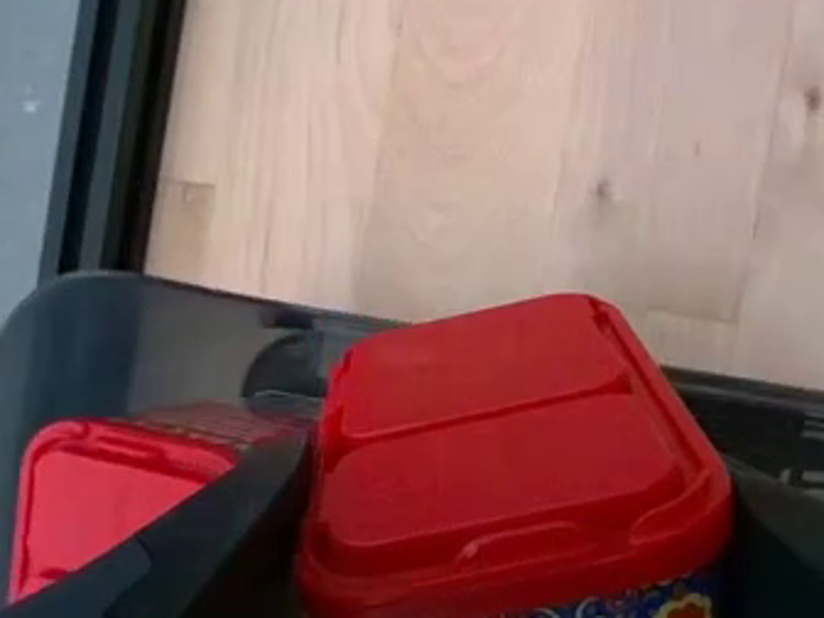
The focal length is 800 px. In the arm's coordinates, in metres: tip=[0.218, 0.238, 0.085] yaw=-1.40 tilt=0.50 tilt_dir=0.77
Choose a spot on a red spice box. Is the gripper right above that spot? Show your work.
Red spice box: at (503, 489)
Spot straight below the gripper: (492, 475)
Offset right in the image ≈ 0.006 m
Offset up in the image ≈ 0.002 m
Image right, in the arm's axes = (cos(yaw), sin(yaw)) = (cos(-1.40), sin(-1.40)) = (0.170, -0.985)
Image up, in the arm's axes = (-sin(yaw), cos(yaw)) = (0.985, 0.170)
Move = offset right · image right + offset up · image up = 0.006 · (0.170, -0.985) + 0.002 · (0.985, 0.170) = (0.003, -0.006) m
Goal = tip + move = (0.218, 0.238) + (0.003, -0.006) = (0.221, 0.232) m
Distance to move = √(0.003² + (-0.006)²) = 0.007 m
Lined up (within 0.02 m)? 0.007 < 0.02, so yes
